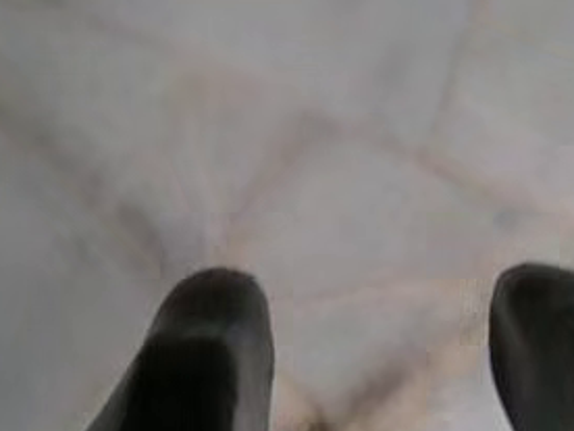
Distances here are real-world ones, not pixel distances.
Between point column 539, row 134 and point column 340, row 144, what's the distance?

6 in

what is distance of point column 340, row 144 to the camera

26 in

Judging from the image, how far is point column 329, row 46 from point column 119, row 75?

7 in

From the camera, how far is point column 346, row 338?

25 in

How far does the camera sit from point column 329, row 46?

27 in

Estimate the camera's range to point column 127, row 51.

27 in

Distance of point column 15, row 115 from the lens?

27 in

